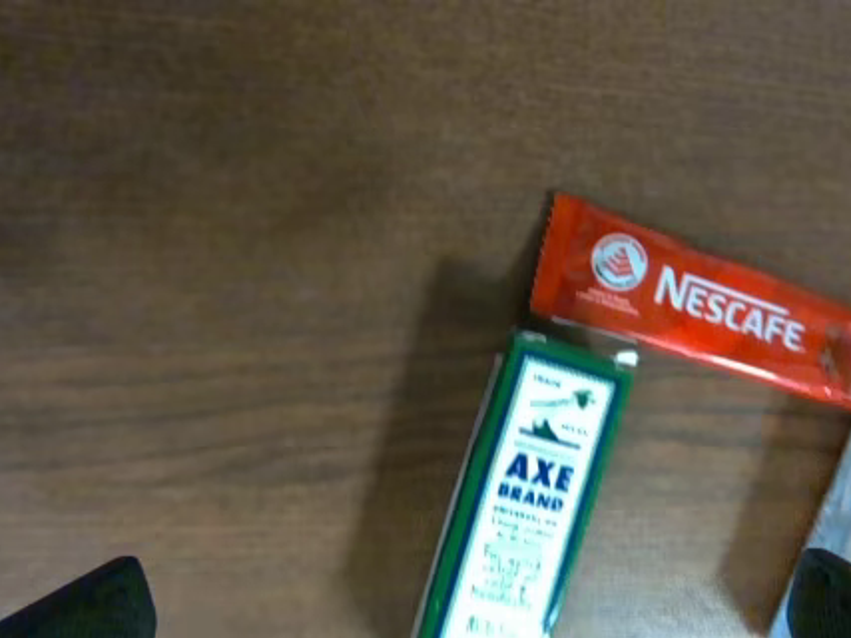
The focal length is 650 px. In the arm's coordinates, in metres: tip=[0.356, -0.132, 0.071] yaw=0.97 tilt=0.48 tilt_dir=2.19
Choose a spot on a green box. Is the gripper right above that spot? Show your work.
Green box: pixel (551, 409)
Where the gripper would land: (418, 481)
Gap right in the image ≈ 0.029 m
Gap up in the image ≈ 0.021 m
Image right, in the arm's axes = (cos(yaw), sin(yaw)) = (cos(0.97), sin(0.97)) = (0.565, 0.825)
Image up, in the arm's axes = (-sin(yaw), cos(yaw)) = (-0.825, 0.565)
Move = gap right × image right + gap up × image up = 0.029 × (0.565, 0.825) + 0.021 × (-0.825, 0.565) = (-0.001, 0.036) m
Target = tip + move = (0.356, -0.132) + (-0.001, 0.036) = (0.355, -0.096) m
Length of the move = √((-0.001)² + 0.036²) = 0.036 m
Lined up (within 0.02 m)? 0.036 ≥ 0.02, so no
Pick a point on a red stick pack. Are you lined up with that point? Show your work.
Red stick pack: pixel (626, 286)
Where the gripper would land: (418, 481)
Gap right in the image ≈ 0.055 m
Gap up in the image ≈ 0.053 m
Image right, in the arm's axes = (cos(yaw), sin(yaw)) = (cos(0.97), sin(0.97)) = (0.565, 0.825)
Image up, in the arm's axes = (-sin(yaw), cos(yaw)) = (-0.825, 0.565)
Move = gap right × image right + gap up × image up = 0.055 × (0.565, 0.825) + 0.053 × (-0.825, 0.565) = (-0.013, 0.075) m
Target = tip + move = (0.356, -0.132) + (-0.013, 0.075) = (0.343, -0.057) m
Length of the move = √((-0.013)² + 0.075²) = 0.076 m
Lined up (within 0.02 m)? 0.076 ≥ 0.02, so no
